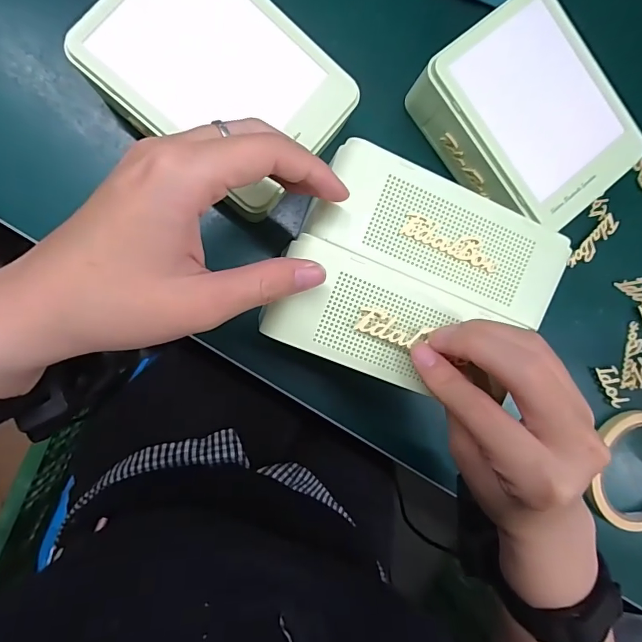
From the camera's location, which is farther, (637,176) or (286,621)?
(637,176)

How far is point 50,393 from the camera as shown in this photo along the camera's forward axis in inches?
8.48

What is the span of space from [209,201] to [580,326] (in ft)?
1.054

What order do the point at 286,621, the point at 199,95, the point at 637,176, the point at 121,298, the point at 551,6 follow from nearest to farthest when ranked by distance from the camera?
the point at 121,298
the point at 286,621
the point at 199,95
the point at 551,6
the point at 637,176

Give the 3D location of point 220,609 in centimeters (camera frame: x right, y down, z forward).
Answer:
(-4.1, 12.0, 18.8)

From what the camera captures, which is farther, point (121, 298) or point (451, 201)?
point (451, 201)

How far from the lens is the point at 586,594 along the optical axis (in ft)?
0.762

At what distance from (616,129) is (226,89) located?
0.854 feet

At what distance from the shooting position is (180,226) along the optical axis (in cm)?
15.8

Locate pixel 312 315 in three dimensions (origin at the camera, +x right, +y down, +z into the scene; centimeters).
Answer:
(-0.4, -0.3, 21.4)

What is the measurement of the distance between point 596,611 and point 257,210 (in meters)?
0.284

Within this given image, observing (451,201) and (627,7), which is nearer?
(451,201)

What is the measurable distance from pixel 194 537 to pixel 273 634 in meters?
0.077

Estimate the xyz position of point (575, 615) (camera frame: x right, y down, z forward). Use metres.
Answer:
(0.132, 0.152, 0.229)

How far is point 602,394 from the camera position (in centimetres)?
35.5

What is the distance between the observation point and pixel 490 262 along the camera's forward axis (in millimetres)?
224

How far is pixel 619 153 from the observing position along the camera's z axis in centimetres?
28.9

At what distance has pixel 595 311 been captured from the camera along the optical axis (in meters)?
0.355

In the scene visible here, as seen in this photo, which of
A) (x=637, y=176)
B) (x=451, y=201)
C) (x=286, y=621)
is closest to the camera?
(x=286, y=621)

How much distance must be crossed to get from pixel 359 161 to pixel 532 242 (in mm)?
101

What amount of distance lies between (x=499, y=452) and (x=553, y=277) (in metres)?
0.112

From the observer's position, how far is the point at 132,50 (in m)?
0.242

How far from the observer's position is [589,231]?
343 millimetres
